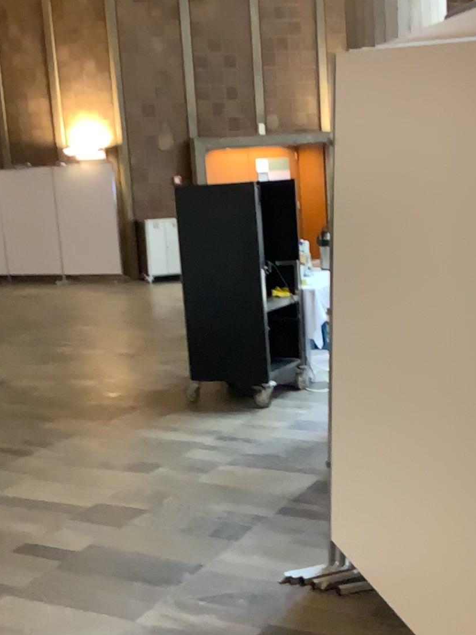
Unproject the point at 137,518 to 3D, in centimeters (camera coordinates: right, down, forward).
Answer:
(-46, 93, 420)

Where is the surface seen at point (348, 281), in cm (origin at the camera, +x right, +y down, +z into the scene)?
(37, -12, 309)

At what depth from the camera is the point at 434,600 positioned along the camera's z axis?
2729mm

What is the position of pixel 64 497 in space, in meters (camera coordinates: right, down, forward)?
(-0.86, 0.89, 4.54)

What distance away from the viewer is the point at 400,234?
108 inches

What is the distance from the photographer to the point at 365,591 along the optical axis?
3279 millimetres

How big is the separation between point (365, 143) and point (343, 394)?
0.88 m

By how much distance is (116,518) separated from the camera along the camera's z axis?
4.22 m

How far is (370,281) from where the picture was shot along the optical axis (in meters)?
2.97

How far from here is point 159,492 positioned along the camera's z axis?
453 centimetres

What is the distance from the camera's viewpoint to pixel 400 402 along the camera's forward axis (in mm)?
2839

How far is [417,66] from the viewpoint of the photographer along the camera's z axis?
8.32 feet

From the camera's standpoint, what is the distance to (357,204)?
117 inches
